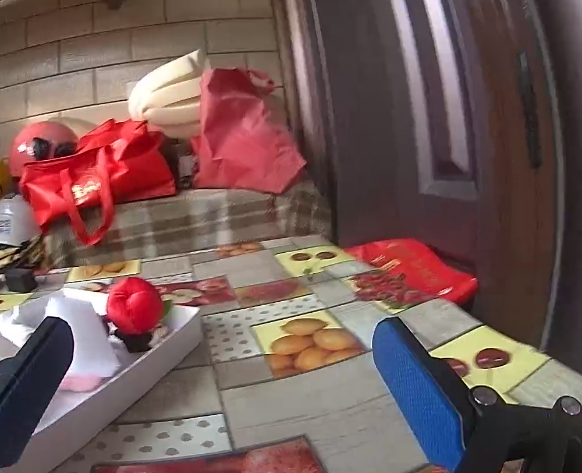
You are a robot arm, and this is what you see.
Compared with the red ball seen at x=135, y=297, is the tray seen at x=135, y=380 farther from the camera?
Nope.
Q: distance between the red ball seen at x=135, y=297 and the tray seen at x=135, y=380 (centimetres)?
That's roughly 10.9cm.
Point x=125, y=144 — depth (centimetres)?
I'd say 78.9cm.
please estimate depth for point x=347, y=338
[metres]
0.381m, roughly.
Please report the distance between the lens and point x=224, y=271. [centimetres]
Maybe 63.7cm.
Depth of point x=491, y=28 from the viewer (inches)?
That's 14.9in.
